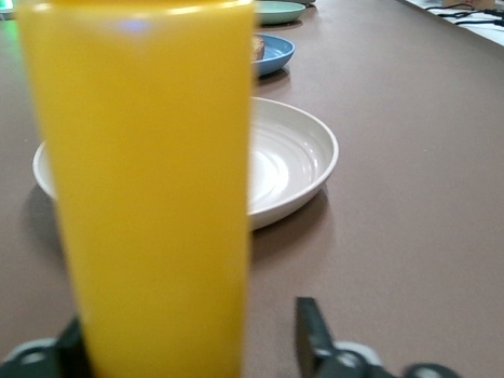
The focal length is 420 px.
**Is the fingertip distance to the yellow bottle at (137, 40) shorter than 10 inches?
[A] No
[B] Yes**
B

